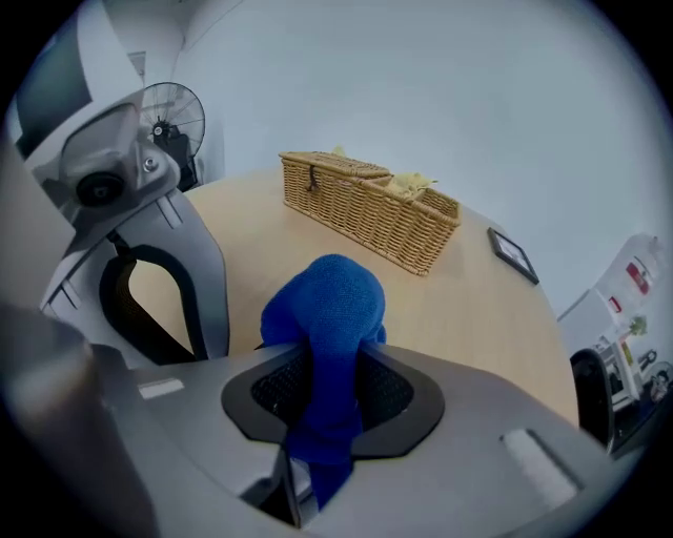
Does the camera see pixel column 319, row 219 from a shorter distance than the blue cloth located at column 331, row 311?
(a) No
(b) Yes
(a)
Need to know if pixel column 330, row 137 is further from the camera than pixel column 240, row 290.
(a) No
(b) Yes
(b)
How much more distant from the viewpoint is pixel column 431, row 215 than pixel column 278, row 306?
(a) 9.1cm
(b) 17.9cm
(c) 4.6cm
(c)
